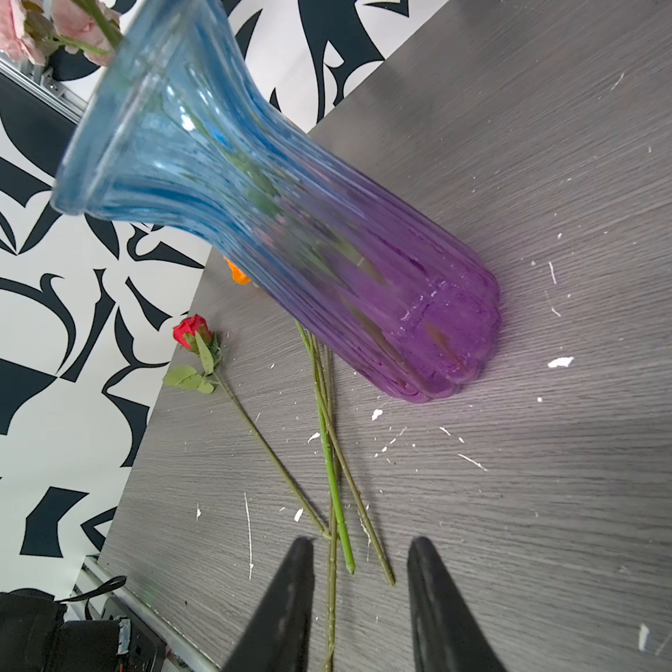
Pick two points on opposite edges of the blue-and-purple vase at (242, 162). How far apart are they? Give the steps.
Real size ≈ 20.5 cm
Opposite edges: (99, 83), (499, 306)
Apparent size = √((499 − 99)² + (306 − 83)²) = 458 px
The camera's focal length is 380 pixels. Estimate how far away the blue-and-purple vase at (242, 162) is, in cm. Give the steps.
Depth = focal length × real size / apparent size = 380 × 20.5 / 458 = 17.0 cm
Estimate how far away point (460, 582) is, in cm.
20.2
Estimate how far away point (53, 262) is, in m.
0.700
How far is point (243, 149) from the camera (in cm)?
14.6
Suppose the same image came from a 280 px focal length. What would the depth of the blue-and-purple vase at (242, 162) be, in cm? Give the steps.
Depth = focal length × real size / apparent size = 280 × 20.5 / 458 = 12.5 cm
